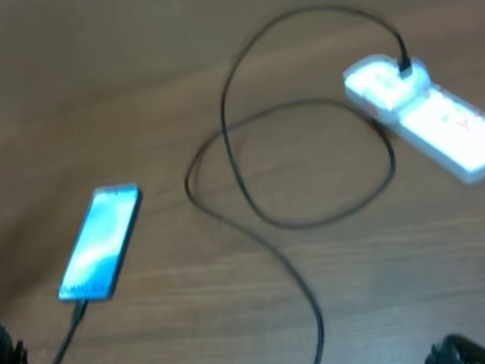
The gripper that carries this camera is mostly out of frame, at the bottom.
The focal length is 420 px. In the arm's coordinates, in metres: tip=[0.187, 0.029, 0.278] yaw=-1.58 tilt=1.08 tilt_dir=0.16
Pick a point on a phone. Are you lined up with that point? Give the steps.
Phone: pixel (93, 267)
Spot straight below the gripper: below the image
Offset right in the image ~ -0.272 m
Offset up in the image ~ 0.202 m
Image right, in the arm's axes = (cos(yaw), sin(yaw)) = (cos(-1.58), sin(-1.58)) = (-0.009, -1.000)
Image up, in the arm's axes = (-sin(yaw), cos(yaw)) = (1.000, -0.009)
Move = offset right * image right + offset up * image up = -0.272 * (-0.009, -1.000) + 0.202 * (1.000, -0.009) = (0.204, 0.270) m
New position = tip + move = (0.187, 0.029) + (0.204, 0.270) = (0.391, 0.299) m
Distance to move = sqrt(0.204**2 + 0.270**2) = 0.338 m
Lined up (within 0.02 m)? 0.338 >= 0.02, so no
